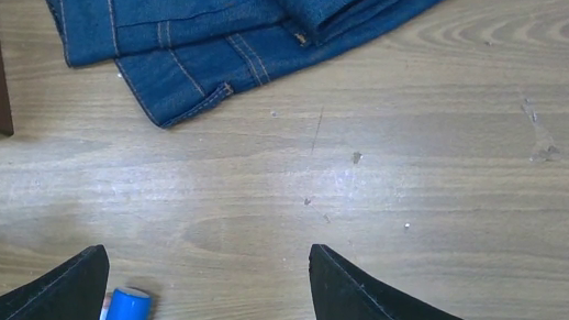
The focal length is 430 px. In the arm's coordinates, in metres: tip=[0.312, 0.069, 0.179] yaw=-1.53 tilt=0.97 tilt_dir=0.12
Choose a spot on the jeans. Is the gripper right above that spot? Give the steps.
Jeans: at (202, 15)
Where the gripper would land: (241, 247)
Offset right in the image ≈ -0.024 m
Offset up in the image ≈ 0.165 m
Image right, in the arm's axes = (cos(yaw), sin(yaw)) = (cos(-1.53), sin(-1.53)) = (0.041, -0.999)
Image up, in the arm's axes = (-sin(yaw), cos(yaw)) = (0.999, 0.041)
Move = offset right * image right + offset up * image up = -0.024 * (0.041, -0.999) + 0.165 * (0.999, 0.041) = (0.164, 0.031) m
New position = tip + move = (0.312, 0.069) + (0.164, 0.031) = (0.476, 0.100) m
Distance to move = sqrt(0.164^2 + 0.031^2) = 0.167 m
Lined up (within 0.02 m)? 0.167 >= 0.02, so no
